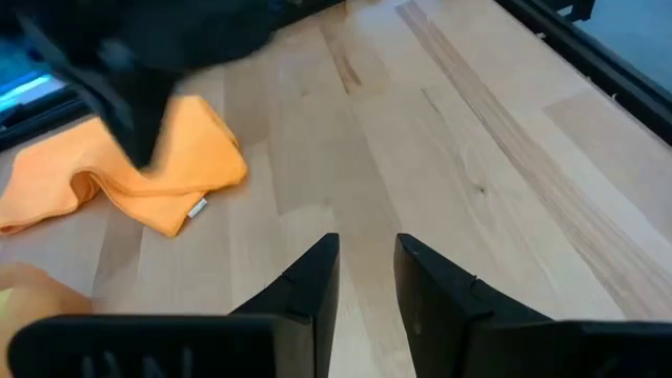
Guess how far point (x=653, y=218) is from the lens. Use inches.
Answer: It's 8.5 in away.
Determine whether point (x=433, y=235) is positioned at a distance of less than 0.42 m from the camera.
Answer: yep
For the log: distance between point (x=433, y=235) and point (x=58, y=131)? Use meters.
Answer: Close to 0.557 m.
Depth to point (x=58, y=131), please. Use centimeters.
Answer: Roughly 50.2 cm.
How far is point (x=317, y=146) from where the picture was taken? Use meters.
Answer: 0.340 m from the camera.
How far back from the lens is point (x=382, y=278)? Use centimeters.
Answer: 24.6 cm.
